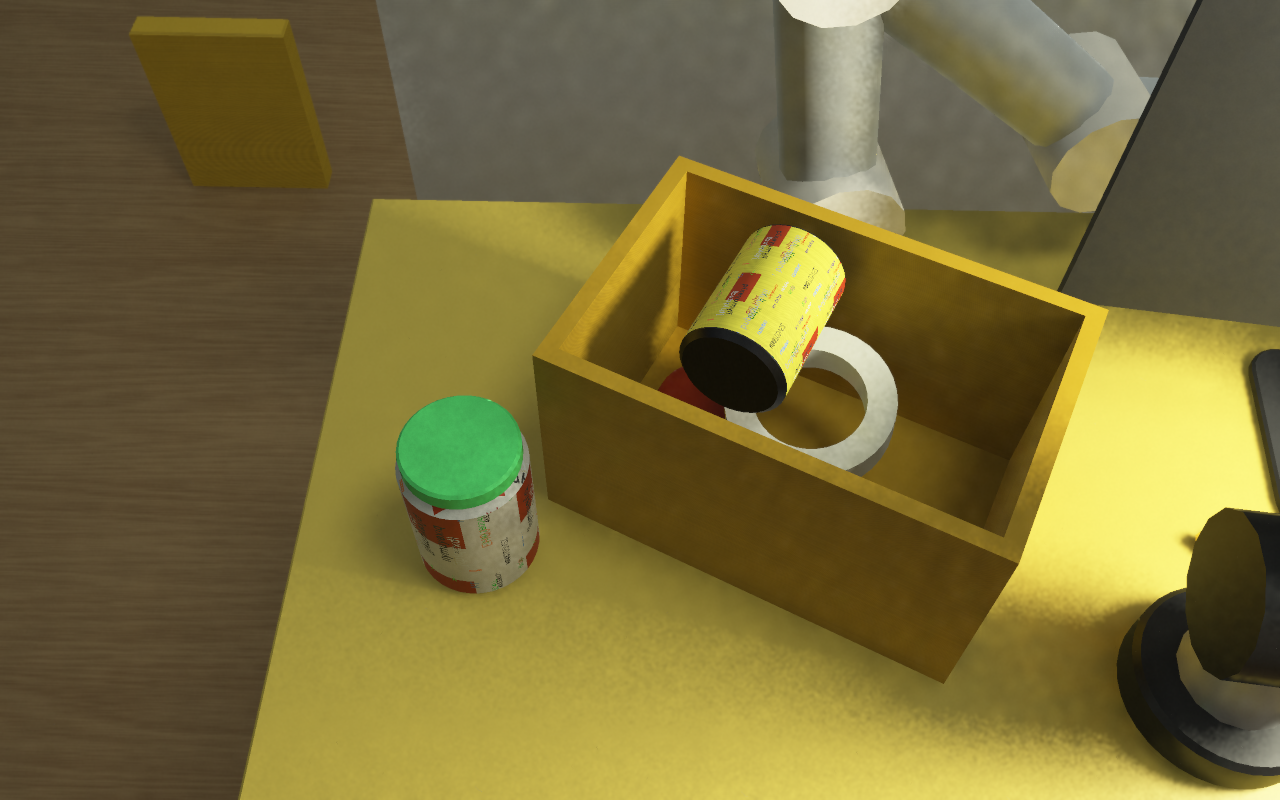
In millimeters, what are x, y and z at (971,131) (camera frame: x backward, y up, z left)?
(-1134, 277, -342)

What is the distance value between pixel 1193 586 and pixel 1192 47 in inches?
12.08

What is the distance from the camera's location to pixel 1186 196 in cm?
66.1

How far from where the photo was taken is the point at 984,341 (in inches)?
29.24

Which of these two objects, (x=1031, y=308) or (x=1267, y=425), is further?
(x=1267, y=425)

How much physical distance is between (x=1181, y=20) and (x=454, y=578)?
2.748ft

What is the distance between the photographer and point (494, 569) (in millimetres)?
728

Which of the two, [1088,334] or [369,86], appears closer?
[1088,334]

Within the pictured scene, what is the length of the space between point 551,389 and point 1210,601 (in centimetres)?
40.3

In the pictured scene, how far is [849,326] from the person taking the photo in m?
0.80

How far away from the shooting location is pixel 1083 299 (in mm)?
744

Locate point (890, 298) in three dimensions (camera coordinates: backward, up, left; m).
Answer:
(-0.755, 0.070, -0.172)

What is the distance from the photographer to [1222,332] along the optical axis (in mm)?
900

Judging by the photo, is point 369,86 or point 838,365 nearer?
point 838,365

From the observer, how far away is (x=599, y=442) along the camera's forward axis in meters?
0.70

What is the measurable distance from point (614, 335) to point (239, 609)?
1125mm

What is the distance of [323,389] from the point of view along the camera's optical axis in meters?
1.89
